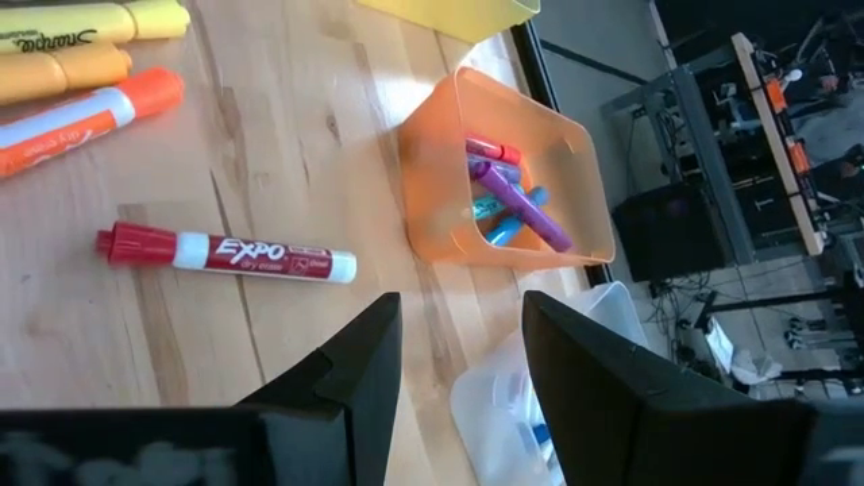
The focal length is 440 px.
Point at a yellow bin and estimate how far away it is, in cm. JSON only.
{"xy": [466, 22], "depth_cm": 38.5}
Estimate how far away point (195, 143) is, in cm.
22.3
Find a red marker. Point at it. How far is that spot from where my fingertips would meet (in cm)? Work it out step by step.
Where the fingertips would meet: at (472, 314), depth ≈ 10.9 cm
Red marker: at (132, 245), depth ≈ 18.0 cm
Forward = object depth − fingertip depth = 18.0 − 10.9 = 7.1 cm
Right of the fingertips ≈ -13.3 cm
Down from the fingertips ≈ -1.6 cm
Distance = √(forward² + right² + down²) = √(7.1² + (-13.3)² + (-1.6)²) = 15.2 cm
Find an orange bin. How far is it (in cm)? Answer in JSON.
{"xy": [473, 105], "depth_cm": 33.1}
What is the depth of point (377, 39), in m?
0.34
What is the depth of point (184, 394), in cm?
19.2
